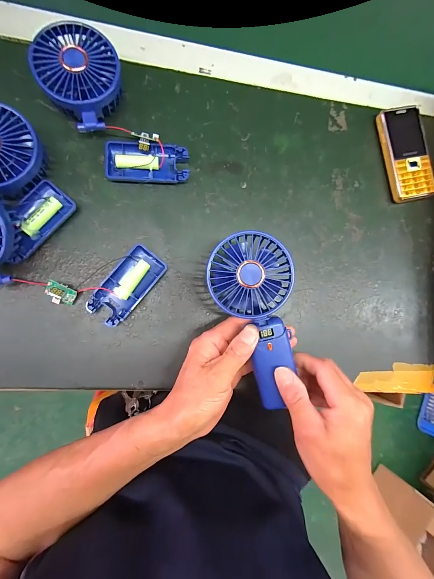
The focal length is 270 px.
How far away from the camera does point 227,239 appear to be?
26.9cm

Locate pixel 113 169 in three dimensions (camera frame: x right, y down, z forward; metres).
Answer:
(-0.121, -0.140, 0.312)

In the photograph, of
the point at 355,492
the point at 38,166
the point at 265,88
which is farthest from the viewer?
the point at 265,88

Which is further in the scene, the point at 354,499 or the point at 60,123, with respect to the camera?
the point at 60,123

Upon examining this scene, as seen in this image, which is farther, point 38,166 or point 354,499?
point 38,166

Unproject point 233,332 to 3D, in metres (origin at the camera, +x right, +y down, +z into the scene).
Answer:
(0.017, 0.046, 0.284)

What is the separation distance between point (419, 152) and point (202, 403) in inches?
16.78

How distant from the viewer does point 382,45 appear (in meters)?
0.534

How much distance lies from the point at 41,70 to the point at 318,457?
46.9 centimetres

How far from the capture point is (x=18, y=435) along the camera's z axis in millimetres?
861

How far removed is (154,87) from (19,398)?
1.020 metres

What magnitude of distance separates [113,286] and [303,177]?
283mm

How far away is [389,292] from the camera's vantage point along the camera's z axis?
0.367m

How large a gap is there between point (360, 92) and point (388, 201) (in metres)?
0.160

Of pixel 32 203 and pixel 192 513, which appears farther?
pixel 32 203

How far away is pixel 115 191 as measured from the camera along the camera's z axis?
1.060 ft

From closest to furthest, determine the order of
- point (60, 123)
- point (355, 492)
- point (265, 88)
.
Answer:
point (355, 492)
point (60, 123)
point (265, 88)

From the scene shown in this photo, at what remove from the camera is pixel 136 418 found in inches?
10.56

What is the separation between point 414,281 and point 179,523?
40.4 cm

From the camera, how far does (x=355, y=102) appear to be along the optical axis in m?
0.379

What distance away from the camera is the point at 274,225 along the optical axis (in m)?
0.349

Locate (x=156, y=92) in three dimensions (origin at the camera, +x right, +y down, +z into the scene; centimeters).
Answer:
(-7.6, -24.9, 33.8)

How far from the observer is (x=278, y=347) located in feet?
0.888
